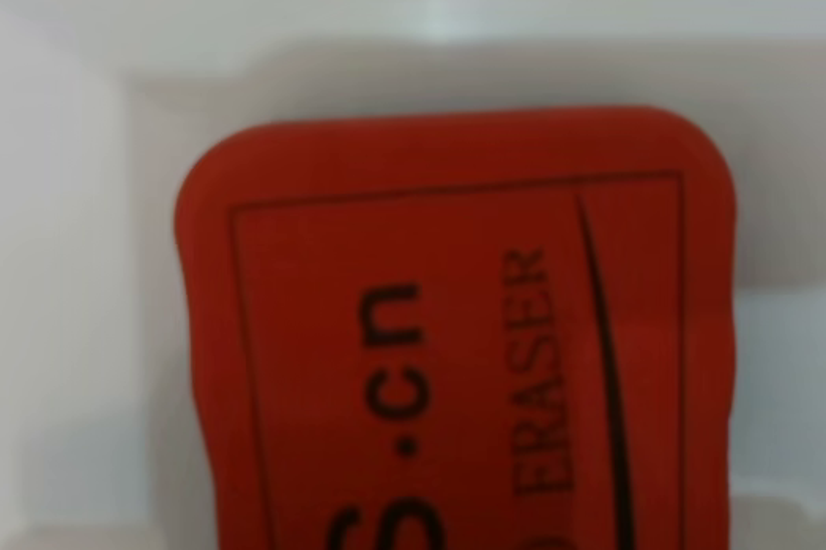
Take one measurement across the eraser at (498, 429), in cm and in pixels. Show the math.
Real size ≈ 5.1 cm
Edge pixels: (204, 429), (727, 429)
Size in pixels = 727 - 204 = 523 px
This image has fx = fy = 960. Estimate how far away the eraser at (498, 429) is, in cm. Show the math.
Distance from the camera = focal length * real size / size in pixels = 960 * 5.1 / 523 = 9.4 cm
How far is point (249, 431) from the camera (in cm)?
9.1
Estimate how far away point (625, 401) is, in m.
0.093
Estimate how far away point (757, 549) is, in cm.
13.8
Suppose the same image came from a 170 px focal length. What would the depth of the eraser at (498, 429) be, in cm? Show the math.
Distance from the camera = focal length * real size / size in pixels = 170 * 5.1 / 523 = 1.7 cm
